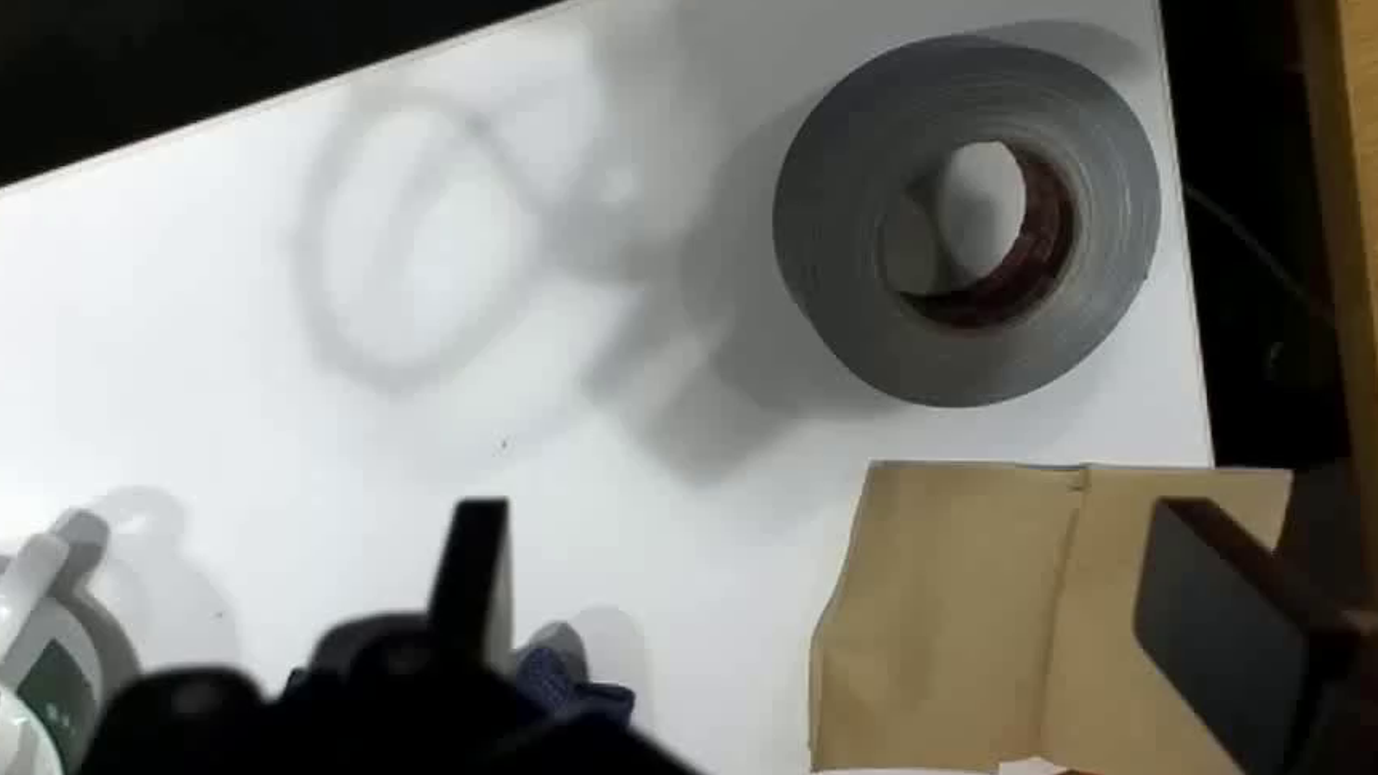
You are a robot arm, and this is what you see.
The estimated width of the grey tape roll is 6 inches.
